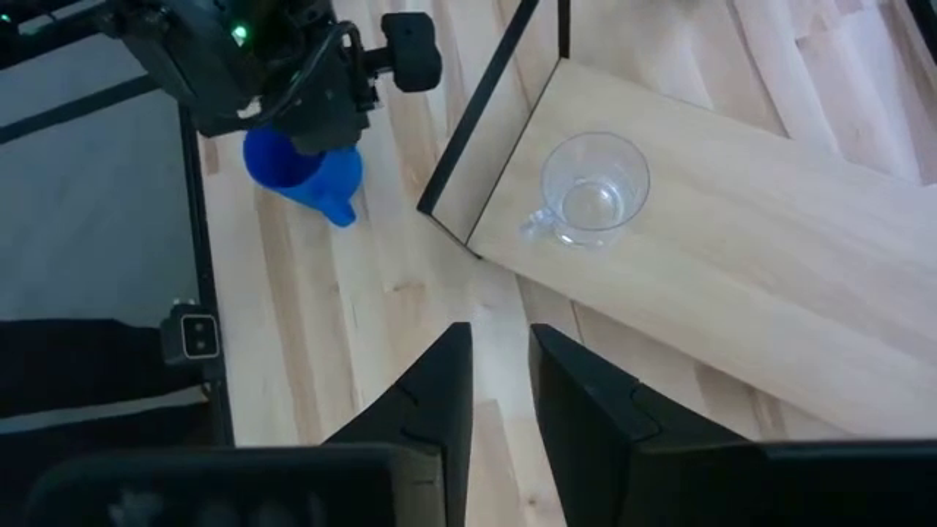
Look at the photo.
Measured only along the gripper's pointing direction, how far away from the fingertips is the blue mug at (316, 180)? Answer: The blue mug at (316, 180) is 32 centimetres ahead.
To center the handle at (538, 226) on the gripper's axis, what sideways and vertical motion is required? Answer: Go 5 centimetres to the right and 6 centimetres down.
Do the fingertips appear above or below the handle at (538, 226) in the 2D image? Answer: The fingertips appear below the handle at (538, 226) in the 2D image.
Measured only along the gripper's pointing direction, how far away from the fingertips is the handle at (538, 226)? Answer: The handle at (538, 226) is 31 centimetres ahead.
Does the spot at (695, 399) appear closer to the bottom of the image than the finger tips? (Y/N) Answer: Y.
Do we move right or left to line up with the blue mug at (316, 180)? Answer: My answer: left.
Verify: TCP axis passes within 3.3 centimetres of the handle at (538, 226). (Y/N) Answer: N
